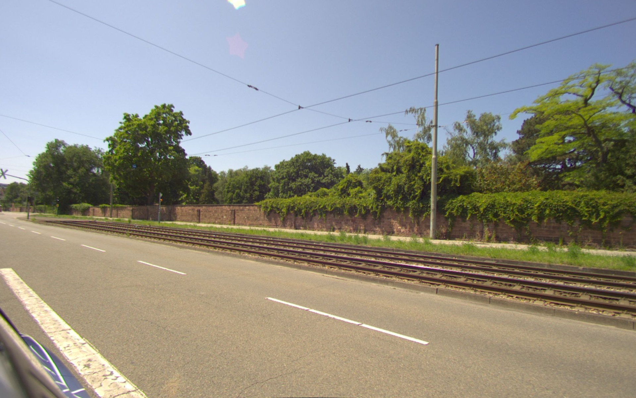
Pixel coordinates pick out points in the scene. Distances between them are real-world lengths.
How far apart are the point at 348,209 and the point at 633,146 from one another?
21.0 meters

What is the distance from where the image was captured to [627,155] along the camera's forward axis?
81.2ft

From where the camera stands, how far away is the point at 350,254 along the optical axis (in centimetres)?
1530

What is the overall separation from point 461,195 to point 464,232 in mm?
2439

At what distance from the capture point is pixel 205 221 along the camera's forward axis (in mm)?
36938

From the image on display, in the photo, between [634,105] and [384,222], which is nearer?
[384,222]

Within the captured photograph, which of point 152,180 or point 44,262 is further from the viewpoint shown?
point 152,180

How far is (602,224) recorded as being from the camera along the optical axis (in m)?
15.3

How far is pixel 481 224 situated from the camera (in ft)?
60.9

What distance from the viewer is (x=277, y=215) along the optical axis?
28.7 metres

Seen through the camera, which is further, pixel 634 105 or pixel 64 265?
pixel 634 105

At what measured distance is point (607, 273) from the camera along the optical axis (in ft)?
33.1

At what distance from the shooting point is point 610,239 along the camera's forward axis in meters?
15.2

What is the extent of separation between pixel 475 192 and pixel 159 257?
18.6 m

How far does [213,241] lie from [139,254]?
7.80 m

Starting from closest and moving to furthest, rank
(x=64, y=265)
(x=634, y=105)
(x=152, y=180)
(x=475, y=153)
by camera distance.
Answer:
(x=64, y=265) < (x=634, y=105) < (x=475, y=153) < (x=152, y=180)

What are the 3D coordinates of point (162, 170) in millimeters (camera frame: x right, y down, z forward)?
(-20484, -3556, 44819)

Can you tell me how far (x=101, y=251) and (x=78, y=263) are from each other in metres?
3.55

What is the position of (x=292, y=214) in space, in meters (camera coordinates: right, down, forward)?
(-1.73, 1.37, 27.63)

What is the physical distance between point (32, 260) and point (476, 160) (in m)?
38.4

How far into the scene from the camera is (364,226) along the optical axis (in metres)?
23.4

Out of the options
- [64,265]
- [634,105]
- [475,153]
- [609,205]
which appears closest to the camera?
[64,265]

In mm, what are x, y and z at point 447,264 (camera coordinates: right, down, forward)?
(5038, 2425, 12395)
